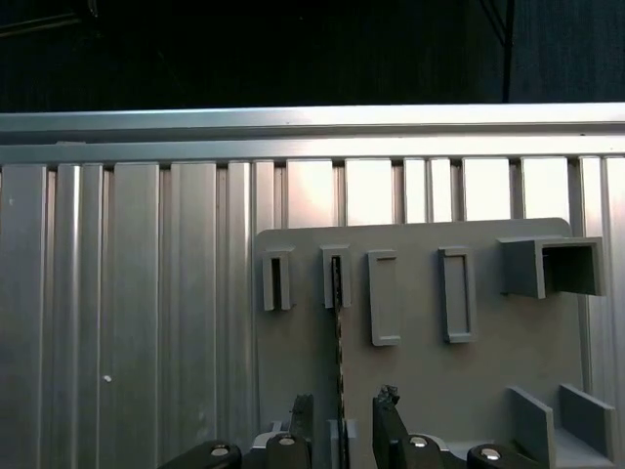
<question>Give me the range from the camera to the grey holder plate at x=430, y=380. Tell me briefly.</question>
<answer>Depth: 9.8 inches.</answer>
<question>what is distance of the spot at x=358, y=329 to the camera
Tell me briefly.</question>
<answer>It's about 9.9 inches away.</answer>
<question>Please tell me the depth of the table at x=146, y=293 as seen from the camera. Tell me briefly.</question>
<answer>Maybe 10.2 inches.</answer>
<question>How far is the spot at x=240, y=315 from where the picture was taken? Tell me briefly.</question>
<answer>About 10.1 inches from the camera.</answer>
<question>How long would a straight line from the grey holder plate at x=430, y=380 to the spot at x=595, y=110 be? Tell me briefly.</question>
<answer>Around 8.4 inches.</answer>
